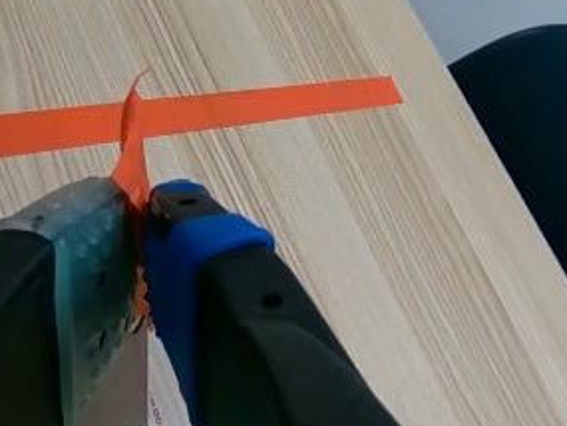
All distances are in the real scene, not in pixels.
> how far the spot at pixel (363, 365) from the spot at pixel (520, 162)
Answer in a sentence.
I get 23.2 cm.
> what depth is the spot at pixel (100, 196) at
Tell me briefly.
11.9 cm.
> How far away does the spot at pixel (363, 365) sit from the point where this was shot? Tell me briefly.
36.7 cm or so.
